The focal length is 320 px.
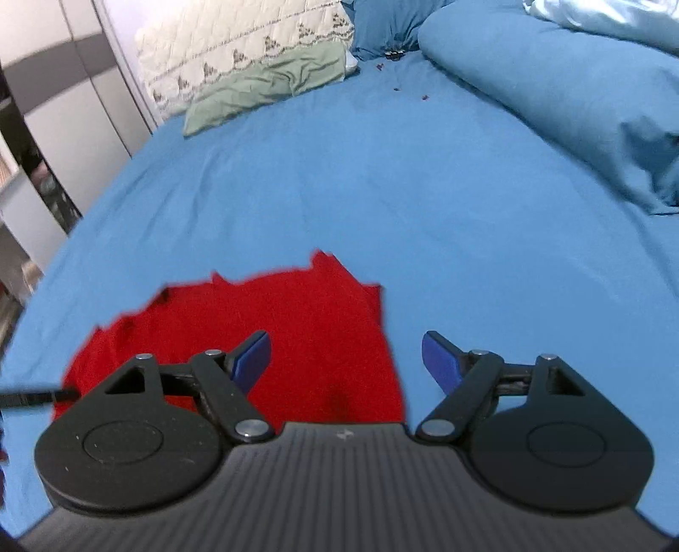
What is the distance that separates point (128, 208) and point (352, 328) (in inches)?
27.90

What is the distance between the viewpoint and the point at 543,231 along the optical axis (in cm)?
25.9

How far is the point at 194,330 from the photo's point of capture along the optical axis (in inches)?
11.34

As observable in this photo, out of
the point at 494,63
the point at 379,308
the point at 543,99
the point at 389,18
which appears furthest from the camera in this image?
the point at 389,18

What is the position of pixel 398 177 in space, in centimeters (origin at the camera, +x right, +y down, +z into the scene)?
(6.8, -11.8, 39.4)

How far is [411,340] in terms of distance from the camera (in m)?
0.225

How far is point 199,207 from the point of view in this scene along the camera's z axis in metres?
0.502

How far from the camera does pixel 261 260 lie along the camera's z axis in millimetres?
342

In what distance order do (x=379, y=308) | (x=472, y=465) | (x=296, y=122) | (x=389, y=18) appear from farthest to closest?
(x=389, y=18), (x=296, y=122), (x=379, y=308), (x=472, y=465)

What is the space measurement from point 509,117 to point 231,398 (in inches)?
22.00

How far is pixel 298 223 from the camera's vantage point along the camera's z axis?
377 millimetres

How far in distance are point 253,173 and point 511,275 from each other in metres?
0.459

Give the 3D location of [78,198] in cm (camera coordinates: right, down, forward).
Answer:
(-101.5, -26.7, 86.0)

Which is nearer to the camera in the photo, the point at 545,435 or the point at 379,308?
the point at 545,435

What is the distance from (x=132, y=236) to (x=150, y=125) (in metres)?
1.225

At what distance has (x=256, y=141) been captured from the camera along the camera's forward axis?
0.670 m

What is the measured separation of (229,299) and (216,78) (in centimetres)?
133.4

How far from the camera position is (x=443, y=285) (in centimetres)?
25.3

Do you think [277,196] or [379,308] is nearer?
[379,308]

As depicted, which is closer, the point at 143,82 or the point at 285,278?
the point at 285,278

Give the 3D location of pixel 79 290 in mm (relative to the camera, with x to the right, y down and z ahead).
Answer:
(-501, 41, 436)

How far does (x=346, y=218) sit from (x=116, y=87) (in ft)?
5.125

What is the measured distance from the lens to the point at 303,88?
2.947ft
